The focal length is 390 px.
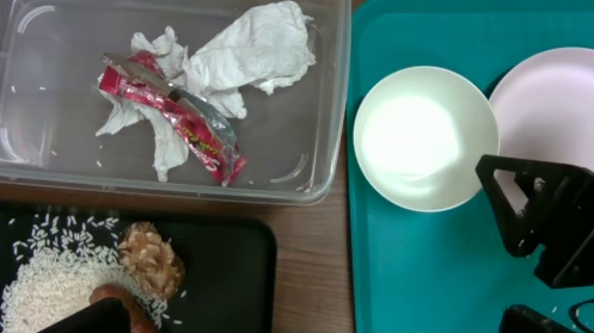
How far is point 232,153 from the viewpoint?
319 millimetres

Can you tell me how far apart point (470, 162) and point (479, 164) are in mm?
45

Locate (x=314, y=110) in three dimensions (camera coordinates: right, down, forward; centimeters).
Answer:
(1.7, -5.1, 35.8)

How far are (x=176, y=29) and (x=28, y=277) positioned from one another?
25.6cm

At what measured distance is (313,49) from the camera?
1.171 feet

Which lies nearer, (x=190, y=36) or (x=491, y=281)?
(x=491, y=281)

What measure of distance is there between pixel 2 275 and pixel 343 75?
1.101 feet

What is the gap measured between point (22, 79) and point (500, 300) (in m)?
0.48

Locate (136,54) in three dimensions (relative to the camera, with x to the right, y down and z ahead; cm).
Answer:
(-13.5, -9.5, 33.9)

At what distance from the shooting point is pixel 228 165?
330 millimetres

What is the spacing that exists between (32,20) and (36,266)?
0.23 meters

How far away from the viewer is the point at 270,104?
35.9 cm

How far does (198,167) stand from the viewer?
0.35 meters

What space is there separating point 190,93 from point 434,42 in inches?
9.14

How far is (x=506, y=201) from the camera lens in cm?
25.6

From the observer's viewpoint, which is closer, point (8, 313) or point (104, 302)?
point (104, 302)

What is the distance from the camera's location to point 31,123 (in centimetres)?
36.0

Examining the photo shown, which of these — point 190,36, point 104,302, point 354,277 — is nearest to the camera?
point 104,302

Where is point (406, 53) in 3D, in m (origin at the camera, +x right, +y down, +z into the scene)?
(0.105, -0.108, 0.370)

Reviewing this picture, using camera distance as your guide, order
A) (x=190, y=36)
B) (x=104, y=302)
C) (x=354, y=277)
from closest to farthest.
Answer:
(x=104, y=302) < (x=354, y=277) < (x=190, y=36)

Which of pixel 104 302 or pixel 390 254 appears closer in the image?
pixel 104 302

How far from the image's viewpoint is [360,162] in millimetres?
317

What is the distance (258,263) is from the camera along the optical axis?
34.4 cm
